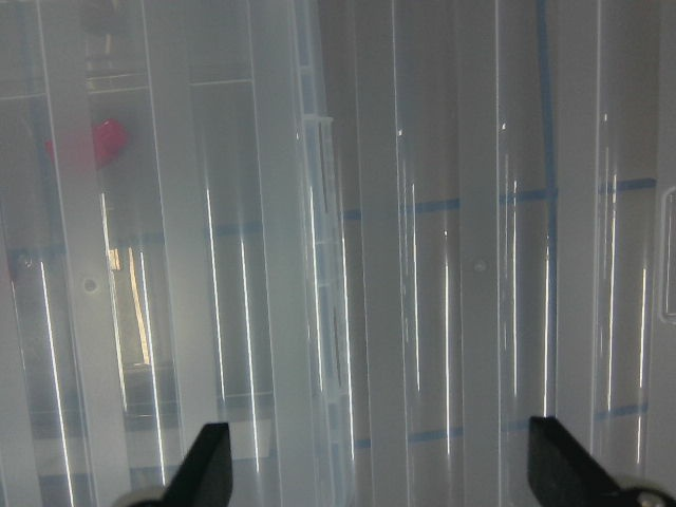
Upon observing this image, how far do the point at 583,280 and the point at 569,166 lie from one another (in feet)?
0.24

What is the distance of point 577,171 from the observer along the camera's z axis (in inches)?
12.13

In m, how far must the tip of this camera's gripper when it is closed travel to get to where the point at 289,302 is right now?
0.16

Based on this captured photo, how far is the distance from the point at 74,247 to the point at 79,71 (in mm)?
106

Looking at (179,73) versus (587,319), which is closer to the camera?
(179,73)

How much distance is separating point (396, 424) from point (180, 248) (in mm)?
180

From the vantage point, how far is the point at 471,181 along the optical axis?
0.31 m

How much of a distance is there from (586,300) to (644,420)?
0.10m

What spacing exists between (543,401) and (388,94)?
0.743 feet

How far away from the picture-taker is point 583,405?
32.8cm

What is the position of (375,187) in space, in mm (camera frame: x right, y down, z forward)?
(19, -39, 305)

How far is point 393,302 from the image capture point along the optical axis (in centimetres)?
31.3

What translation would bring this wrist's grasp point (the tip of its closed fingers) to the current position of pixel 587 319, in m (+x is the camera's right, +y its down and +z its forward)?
(0.149, -0.014, 0.161)

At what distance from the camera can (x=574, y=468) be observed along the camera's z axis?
0.383ft

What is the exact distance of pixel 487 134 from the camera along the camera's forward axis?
30.4cm

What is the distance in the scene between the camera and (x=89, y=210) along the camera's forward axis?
29.7 centimetres

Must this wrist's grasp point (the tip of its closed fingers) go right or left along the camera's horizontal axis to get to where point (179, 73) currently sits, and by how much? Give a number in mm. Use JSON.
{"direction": "left", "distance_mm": 109}

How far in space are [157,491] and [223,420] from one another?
0.210 feet

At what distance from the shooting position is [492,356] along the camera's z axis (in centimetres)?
32.2

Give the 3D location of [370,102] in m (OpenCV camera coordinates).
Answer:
(0.016, -0.090, 0.299)

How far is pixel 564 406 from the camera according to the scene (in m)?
0.33

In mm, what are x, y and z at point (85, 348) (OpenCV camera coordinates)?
(-162, 61, 305)
